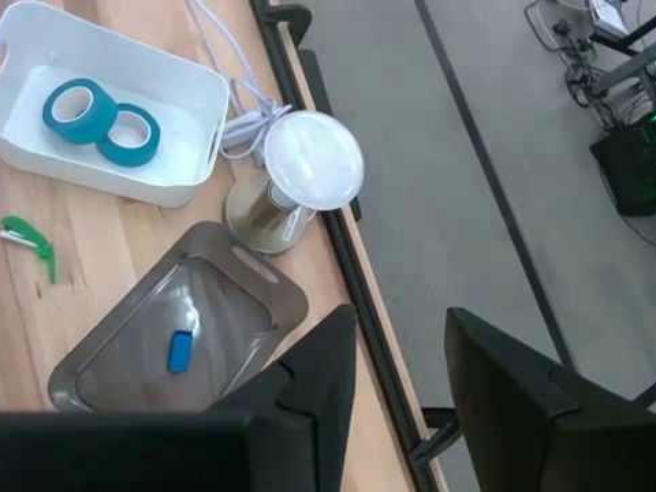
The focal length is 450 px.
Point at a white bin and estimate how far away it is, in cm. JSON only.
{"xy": [63, 48], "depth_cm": 43.1}
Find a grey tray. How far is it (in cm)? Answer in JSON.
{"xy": [212, 293], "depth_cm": 47.7}
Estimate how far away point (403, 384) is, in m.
0.544
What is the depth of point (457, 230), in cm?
194.8
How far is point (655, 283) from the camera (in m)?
2.592
